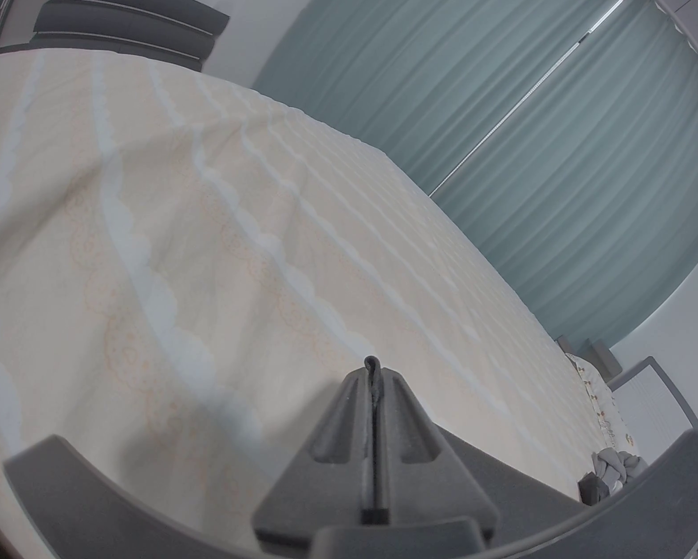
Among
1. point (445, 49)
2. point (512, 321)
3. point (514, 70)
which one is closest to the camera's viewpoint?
point (512, 321)

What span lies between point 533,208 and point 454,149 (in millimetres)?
571

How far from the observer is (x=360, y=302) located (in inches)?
6.67

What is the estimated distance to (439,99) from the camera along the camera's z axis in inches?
40.05

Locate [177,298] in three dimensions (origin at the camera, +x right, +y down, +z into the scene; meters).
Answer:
(-0.076, 0.010, 0.090)

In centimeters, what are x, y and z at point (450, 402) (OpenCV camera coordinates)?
(7.5, 9.6, 15.6)

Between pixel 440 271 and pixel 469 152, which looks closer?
pixel 440 271

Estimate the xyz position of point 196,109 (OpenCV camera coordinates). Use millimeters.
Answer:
(-175, -180, 189)

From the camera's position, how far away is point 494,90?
2.847 ft

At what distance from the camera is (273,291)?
0.418ft

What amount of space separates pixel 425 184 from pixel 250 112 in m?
1.163

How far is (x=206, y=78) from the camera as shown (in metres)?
0.251

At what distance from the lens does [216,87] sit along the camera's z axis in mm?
256

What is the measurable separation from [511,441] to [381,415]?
208mm

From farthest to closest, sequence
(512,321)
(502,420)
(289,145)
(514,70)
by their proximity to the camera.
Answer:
(514,70) > (512,321) > (289,145) > (502,420)

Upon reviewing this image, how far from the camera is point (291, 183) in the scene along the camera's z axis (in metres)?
0.220

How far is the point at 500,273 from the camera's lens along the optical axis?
1.220 m

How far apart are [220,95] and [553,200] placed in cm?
152.3

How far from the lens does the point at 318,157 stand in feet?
1.070

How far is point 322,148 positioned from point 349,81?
4.407ft

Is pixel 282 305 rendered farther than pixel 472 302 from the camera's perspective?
No

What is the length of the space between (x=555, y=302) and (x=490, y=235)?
65.0 cm

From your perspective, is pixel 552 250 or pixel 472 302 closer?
pixel 472 302
